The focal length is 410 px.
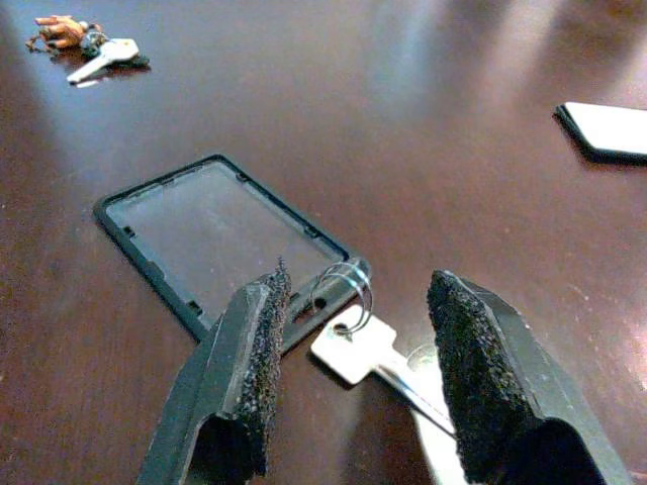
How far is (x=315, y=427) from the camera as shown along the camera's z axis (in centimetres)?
11.5

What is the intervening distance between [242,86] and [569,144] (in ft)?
0.690

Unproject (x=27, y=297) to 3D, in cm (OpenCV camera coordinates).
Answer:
(-9.9, 2.0, 13.6)

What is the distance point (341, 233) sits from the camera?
0.173m

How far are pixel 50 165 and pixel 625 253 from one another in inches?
10.34

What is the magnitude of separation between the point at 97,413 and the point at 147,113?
0.557 ft

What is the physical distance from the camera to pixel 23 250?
0.490 ft

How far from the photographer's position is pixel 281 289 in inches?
3.94

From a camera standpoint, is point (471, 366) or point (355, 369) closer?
point (471, 366)

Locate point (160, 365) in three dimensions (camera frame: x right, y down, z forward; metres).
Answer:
(-0.050, 0.039, 0.123)

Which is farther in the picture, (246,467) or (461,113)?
(461,113)

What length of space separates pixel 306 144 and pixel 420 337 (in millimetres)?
127

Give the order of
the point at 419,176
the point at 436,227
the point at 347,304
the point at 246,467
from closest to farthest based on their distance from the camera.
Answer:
1. the point at 246,467
2. the point at 347,304
3. the point at 436,227
4. the point at 419,176

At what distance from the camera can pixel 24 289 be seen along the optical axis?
138 millimetres

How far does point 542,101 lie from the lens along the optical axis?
11.46 inches

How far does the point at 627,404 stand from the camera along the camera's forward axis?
0.419 ft

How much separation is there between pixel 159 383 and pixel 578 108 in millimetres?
302

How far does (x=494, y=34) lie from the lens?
399 mm

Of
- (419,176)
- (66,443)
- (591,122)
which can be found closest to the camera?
(66,443)

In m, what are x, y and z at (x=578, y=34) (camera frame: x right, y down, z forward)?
(0.263, -0.210, 0.422)

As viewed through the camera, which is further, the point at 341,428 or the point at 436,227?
the point at 436,227

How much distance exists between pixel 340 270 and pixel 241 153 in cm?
9.4

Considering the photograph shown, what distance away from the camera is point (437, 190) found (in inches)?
7.99
